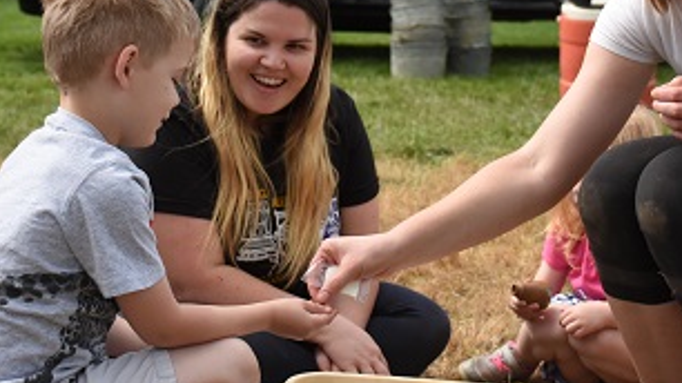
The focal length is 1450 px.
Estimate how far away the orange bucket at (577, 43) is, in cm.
513.3
